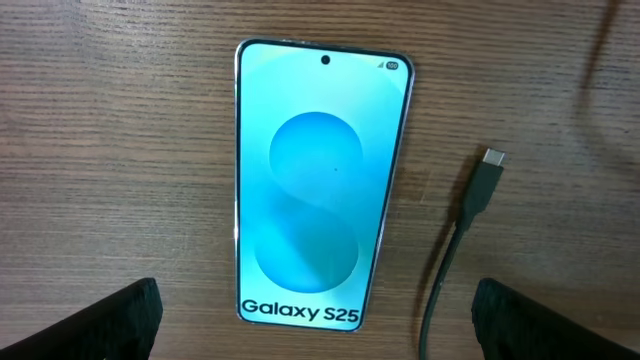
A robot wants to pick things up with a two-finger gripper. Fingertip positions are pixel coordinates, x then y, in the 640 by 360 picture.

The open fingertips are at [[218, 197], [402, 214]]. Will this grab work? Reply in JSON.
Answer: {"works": true}

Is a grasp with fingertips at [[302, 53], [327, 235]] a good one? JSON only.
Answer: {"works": false, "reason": "too_narrow"}

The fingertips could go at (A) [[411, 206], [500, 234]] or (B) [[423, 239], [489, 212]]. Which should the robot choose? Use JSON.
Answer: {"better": "A", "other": "slips"}

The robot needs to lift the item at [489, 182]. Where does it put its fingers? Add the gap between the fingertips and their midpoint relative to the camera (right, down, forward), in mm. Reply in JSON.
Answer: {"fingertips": [[423, 219], [487, 233]], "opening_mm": 35, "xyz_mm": [68, 23, 163]}

